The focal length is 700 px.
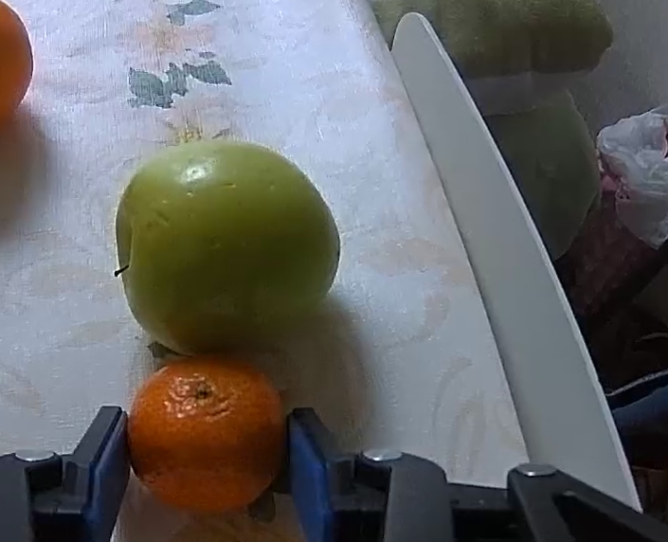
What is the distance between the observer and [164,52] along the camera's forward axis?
24.8cm

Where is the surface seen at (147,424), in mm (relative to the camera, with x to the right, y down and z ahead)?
(-34, 28, 125)

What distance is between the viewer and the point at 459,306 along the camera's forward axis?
0.185 meters

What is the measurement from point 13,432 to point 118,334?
0.125 ft

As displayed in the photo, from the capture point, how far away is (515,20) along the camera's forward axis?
501 mm

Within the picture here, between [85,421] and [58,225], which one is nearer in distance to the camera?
[85,421]

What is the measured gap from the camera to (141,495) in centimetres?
15.1

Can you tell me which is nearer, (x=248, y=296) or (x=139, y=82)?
(x=248, y=296)

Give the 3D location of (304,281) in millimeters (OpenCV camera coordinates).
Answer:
(-6, 2, 157)

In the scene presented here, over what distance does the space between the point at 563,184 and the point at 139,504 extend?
54.9 cm

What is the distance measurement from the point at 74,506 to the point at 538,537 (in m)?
0.062

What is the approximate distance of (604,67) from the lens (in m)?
0.811

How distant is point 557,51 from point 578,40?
0.069ft

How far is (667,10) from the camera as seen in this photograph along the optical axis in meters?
0.679

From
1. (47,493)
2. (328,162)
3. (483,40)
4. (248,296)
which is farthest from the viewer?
(483,40)

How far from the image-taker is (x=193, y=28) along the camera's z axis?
0.259 metres

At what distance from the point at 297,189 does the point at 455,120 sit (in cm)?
6.6

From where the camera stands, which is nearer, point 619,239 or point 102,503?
point 102,503

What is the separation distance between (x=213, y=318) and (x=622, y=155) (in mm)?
623

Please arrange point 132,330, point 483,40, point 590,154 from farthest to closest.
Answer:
point 590,154, point 483,40, point 132,330

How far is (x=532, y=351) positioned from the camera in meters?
0.168

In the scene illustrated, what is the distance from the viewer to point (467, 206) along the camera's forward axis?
19.7 centimetres

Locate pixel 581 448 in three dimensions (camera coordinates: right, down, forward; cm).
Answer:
(5.7, 3.9, 14.9)
